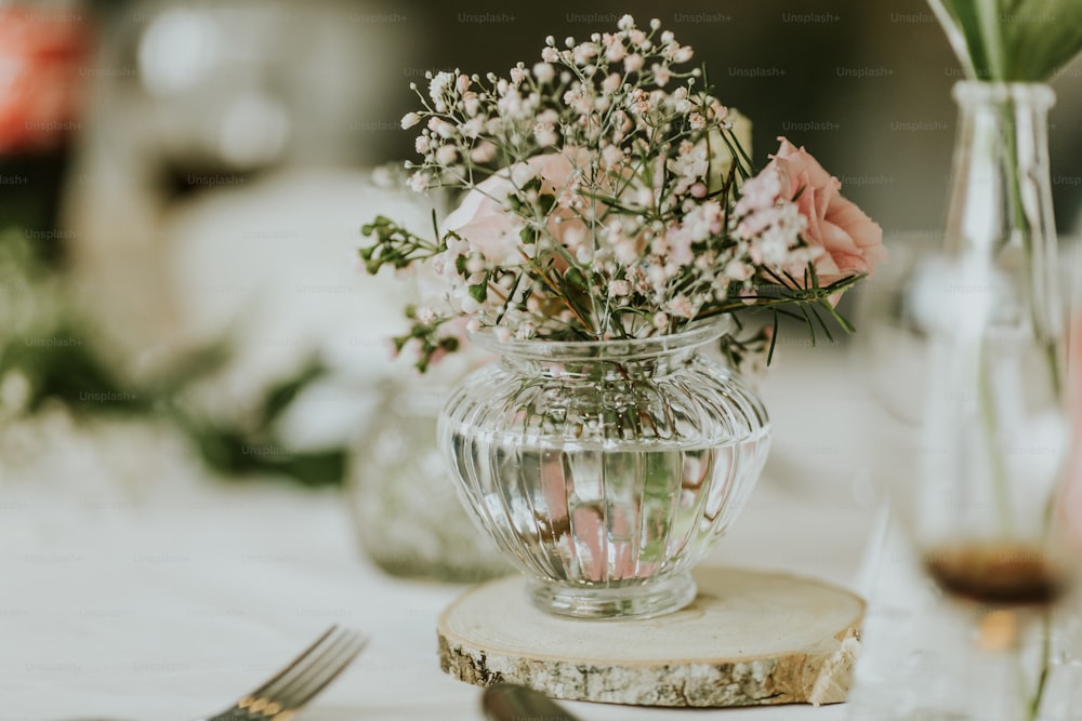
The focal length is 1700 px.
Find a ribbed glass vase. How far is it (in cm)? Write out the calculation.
Pixel: (605, 464)
Edge pixels: (449, 461), (761, 467)
Apparent span = √((761 - 449)² + (467 - 461)²) = 312 px
Real span ≈ 9.9 cm
Distance = focal length · real span / apparent span = 1700 · 9.9 / 312 = 53.9 cm
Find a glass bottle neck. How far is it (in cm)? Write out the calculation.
Pixel: (1002, 170)
Edge pixels: (998, 252), (1004, 83)
Apparent span = √((1004 - 998)² + (252 - 83)²) = 169 px
Real span ≈ 4.7 cm
Distance = focal length · real span / apparent span = 1700 · 4.7 / 169 = 47.3 cm
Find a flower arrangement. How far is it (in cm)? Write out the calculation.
Pixel: (616, 205)
Edge pixels: (365, 227), (880, 231)
Apparent span = √((880 - 365)² + (231 - 227)²) = 515 px
Real span ≈ 15.8 cm
Distance = focal length · real span / apparent span = 1700 · 15.8 / 515 = 52.2 cm
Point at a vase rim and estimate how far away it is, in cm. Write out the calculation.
Pixel: (610, 345)
Edge pixels: (478, 345), (731, 328)
Apparent span = √((731 - 478)² + (345 - 328)²) = 254 px
Real span ≈ 7.9 cm
Distance = focal length · real span / apparent span = 1700 · 7.9 / 254 = 52.9 cm
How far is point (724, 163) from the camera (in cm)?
54.8
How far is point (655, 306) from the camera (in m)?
0.528
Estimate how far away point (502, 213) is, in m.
0.524
